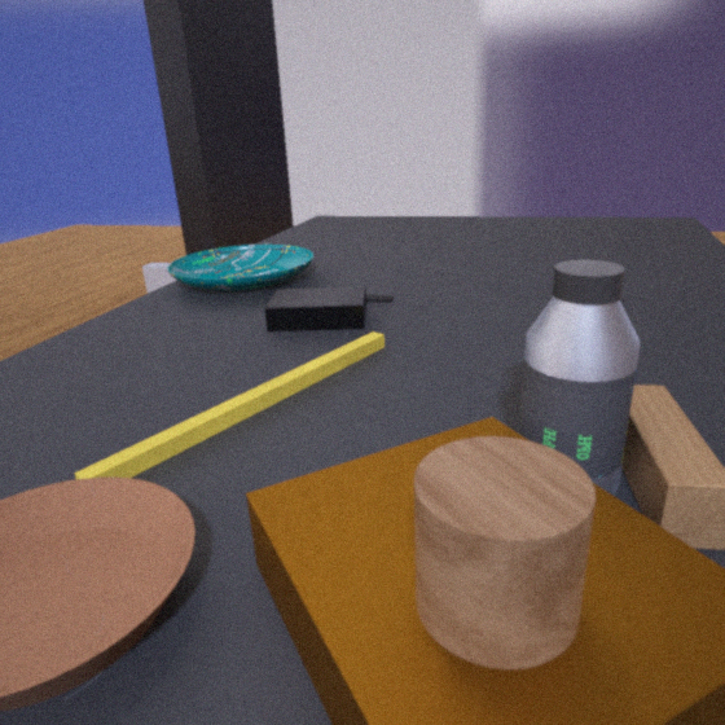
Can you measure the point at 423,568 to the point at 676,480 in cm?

Around 13.9 centimetres.

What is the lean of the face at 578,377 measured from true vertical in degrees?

Around 1°.

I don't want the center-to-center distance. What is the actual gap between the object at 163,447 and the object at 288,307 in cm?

Around 3.9 centimetres.

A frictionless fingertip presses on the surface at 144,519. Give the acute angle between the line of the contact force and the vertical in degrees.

Around 57°.

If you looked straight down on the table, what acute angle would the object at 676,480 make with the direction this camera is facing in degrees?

Around 10°.

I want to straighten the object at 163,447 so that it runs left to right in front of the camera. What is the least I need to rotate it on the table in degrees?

Around 50°.

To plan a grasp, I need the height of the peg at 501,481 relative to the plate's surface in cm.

Around 4.5 centimetres.

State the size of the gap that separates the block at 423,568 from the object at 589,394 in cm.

Around 1.3 centimetres.

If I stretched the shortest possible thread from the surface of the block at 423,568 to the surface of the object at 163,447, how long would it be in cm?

Around 11.1 centimetres.

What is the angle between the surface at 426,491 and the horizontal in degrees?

Around 0°.

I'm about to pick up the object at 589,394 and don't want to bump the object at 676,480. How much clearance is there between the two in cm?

Around 0.4 centimetres.

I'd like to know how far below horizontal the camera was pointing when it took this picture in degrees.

Around 23°.

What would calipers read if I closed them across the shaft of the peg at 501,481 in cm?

Around 5.0 centimetres.

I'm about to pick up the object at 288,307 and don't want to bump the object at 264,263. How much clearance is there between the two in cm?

Around 6.1 centimetres.

